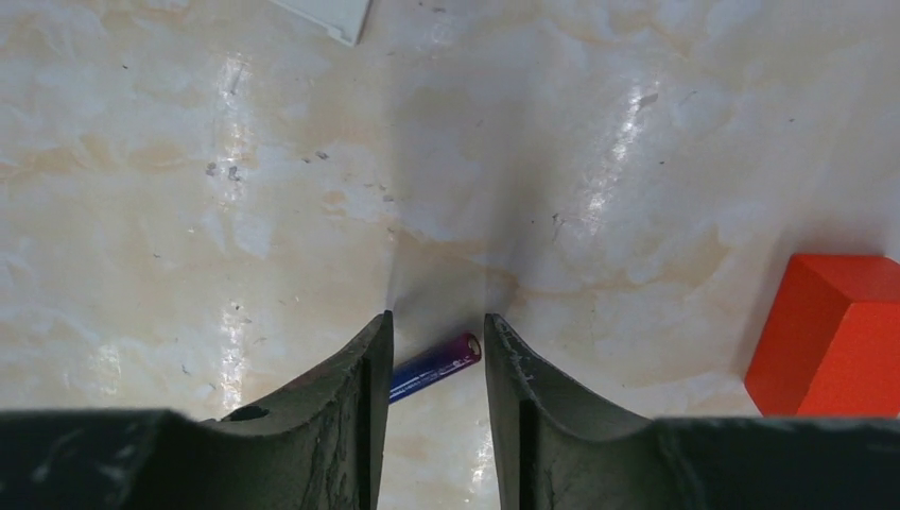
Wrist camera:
In image terms, is the red block at 833,336 left of the end effector? (Y/N)
Answer: N
Estimate the distance between the camera and the red block at 833,336. Report lengths in cm. Answer in a sentence.
Answer: The distance from the camera to the red block at 833,336 comes out to 11.3 cm.
From the tips of the fingers, how far is it to the purple battery at 434,363, in cm? Answer in a sentence.
Answer: The distance separating the purple battery at 434,363 from the fingertips is 1.7 cm.
